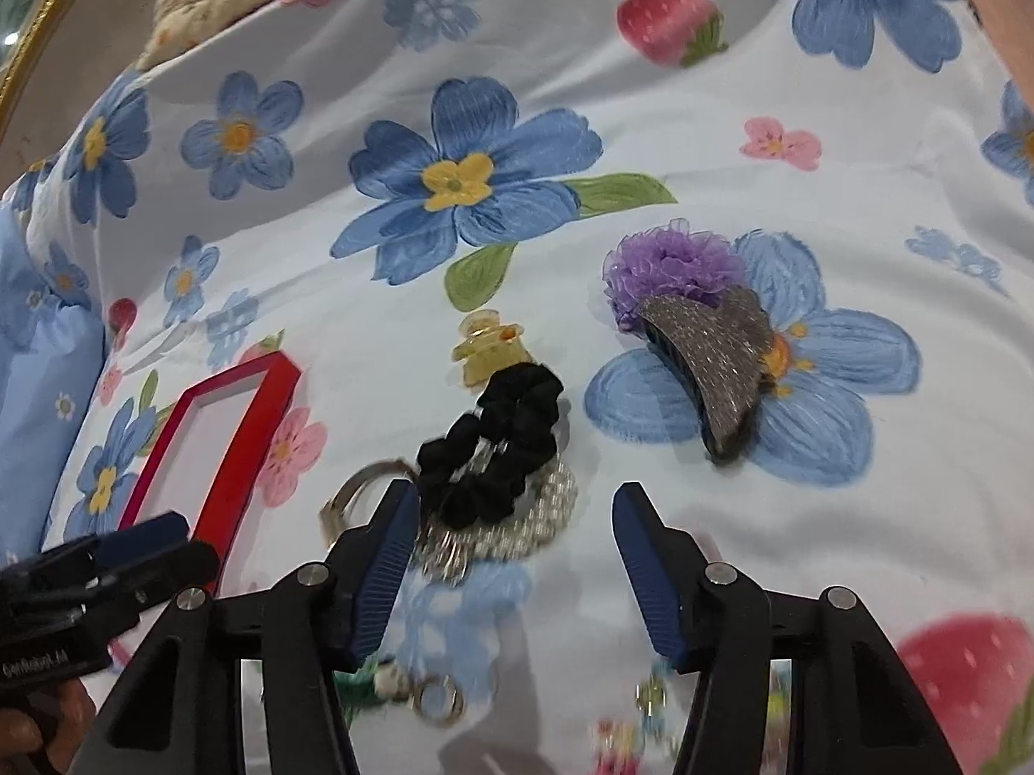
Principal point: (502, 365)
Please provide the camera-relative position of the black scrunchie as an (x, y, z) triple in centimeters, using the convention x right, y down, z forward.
(0.2, 1.3, 20.4)
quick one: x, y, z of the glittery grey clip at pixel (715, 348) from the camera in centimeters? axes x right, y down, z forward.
(8.8, -1.2, 17.6)
